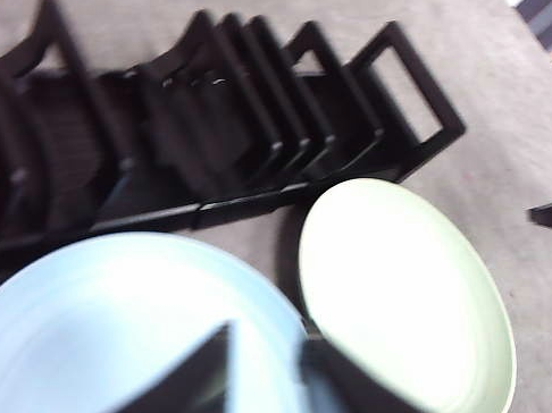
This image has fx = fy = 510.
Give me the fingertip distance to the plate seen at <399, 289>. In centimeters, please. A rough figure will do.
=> I estimate 29 centimetres.
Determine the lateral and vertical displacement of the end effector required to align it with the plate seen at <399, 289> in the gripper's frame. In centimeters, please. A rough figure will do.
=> The gripper should go 10 centimetres right and 11 centimetres down.
